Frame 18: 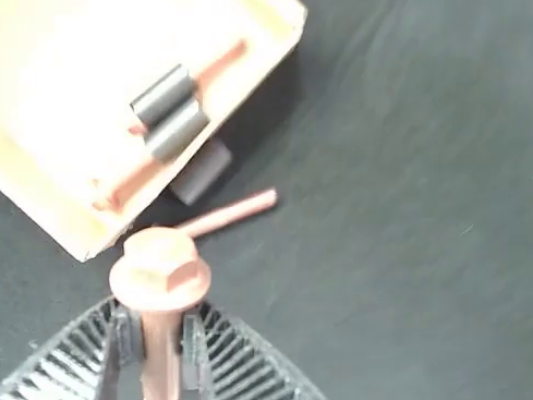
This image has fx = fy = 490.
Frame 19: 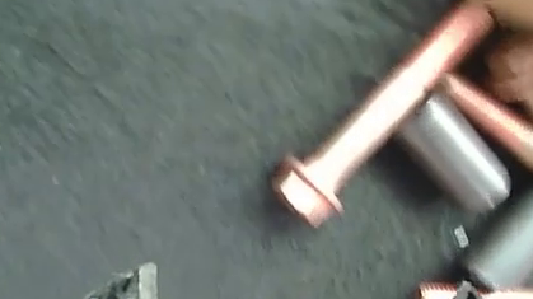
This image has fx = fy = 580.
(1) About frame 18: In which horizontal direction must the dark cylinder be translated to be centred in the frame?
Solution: Right
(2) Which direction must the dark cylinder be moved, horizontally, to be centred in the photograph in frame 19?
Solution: Left
